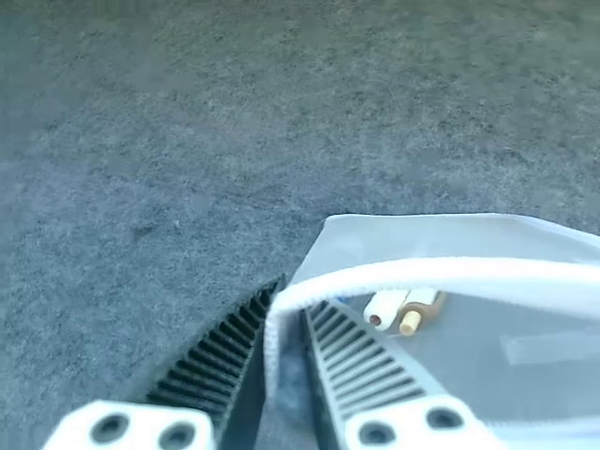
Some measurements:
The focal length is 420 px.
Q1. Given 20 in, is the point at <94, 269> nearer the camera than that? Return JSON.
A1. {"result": true}

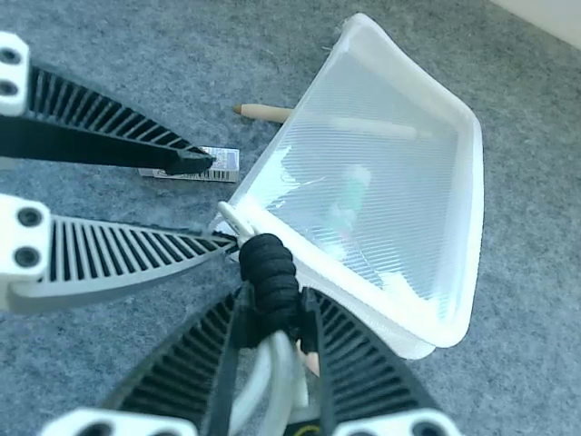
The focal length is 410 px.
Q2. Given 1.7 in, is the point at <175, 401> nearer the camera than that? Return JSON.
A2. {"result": false}

